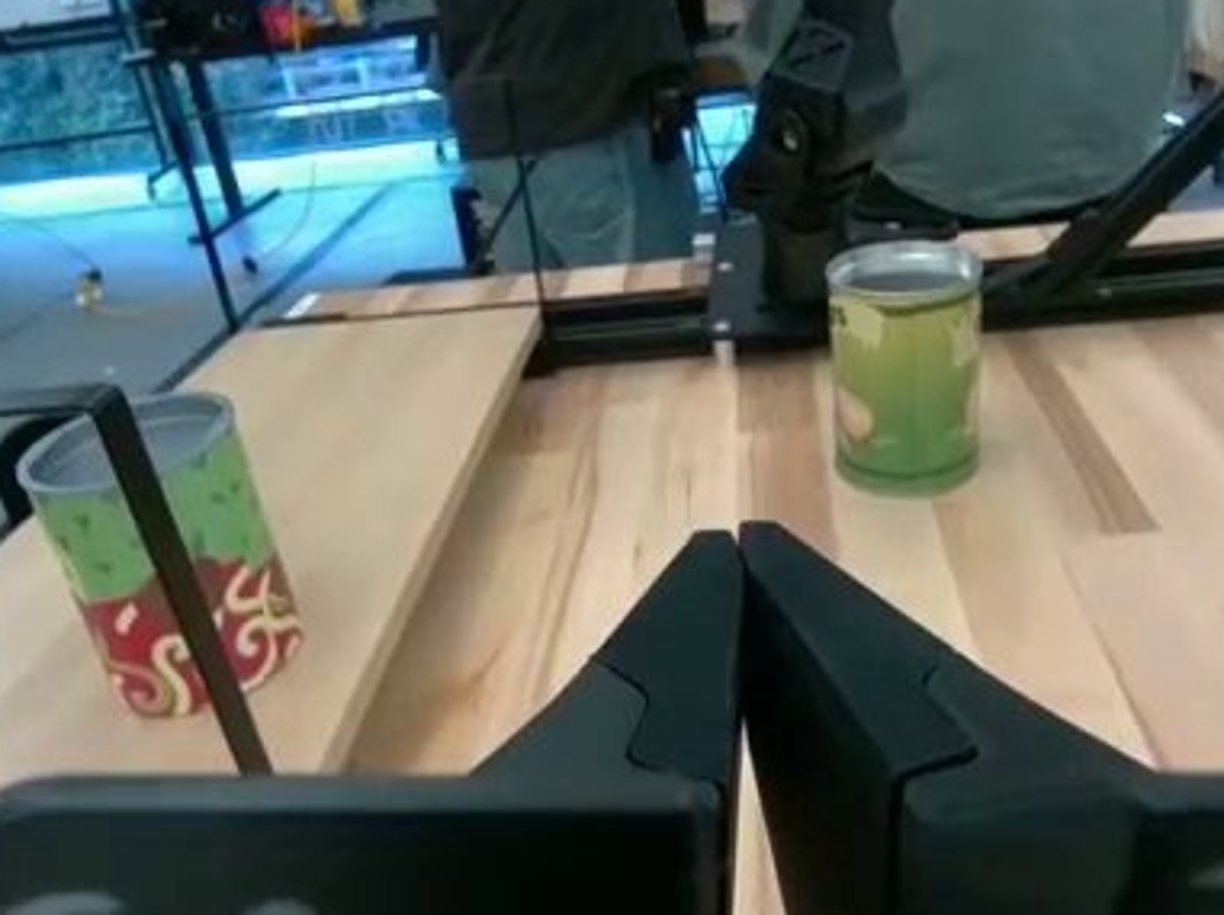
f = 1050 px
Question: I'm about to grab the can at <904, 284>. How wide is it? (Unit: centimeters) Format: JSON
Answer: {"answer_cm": 6}

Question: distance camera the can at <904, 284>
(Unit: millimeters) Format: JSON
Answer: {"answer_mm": 448}

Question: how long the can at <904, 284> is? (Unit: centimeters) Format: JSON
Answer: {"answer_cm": 11}

